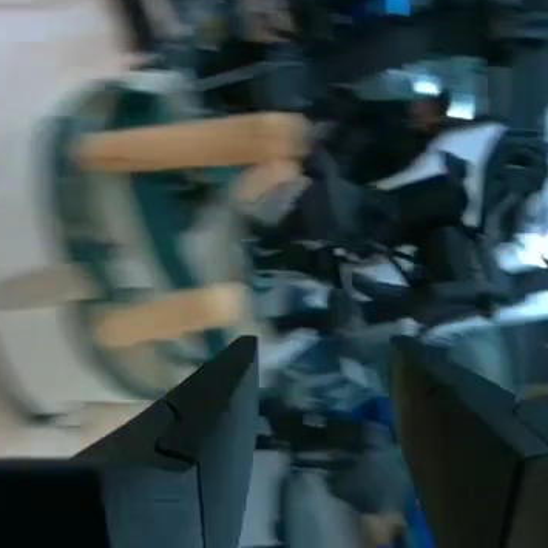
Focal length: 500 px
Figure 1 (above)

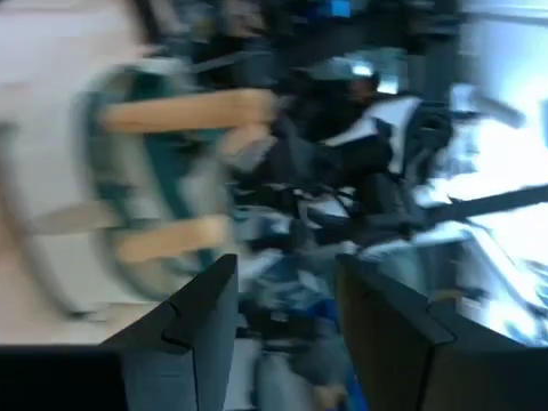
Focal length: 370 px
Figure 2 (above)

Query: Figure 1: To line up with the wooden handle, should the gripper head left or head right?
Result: left
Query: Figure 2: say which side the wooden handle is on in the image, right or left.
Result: left
